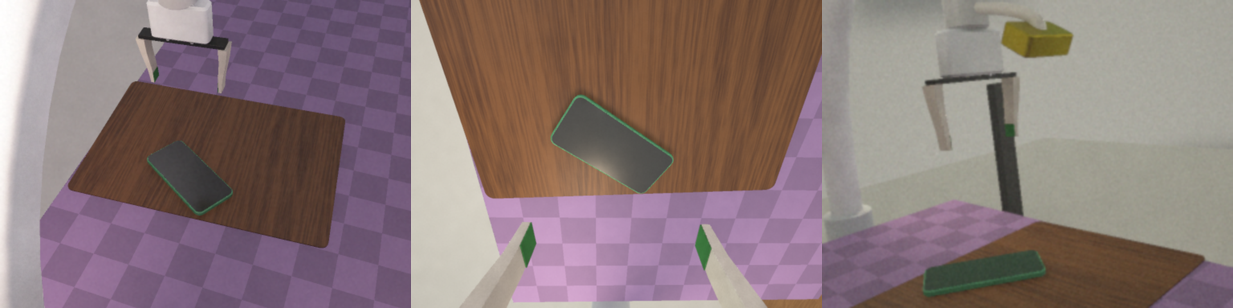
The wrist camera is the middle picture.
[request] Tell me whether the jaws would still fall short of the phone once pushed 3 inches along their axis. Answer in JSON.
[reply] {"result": true}
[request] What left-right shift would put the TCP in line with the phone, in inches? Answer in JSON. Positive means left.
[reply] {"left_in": 0.3}
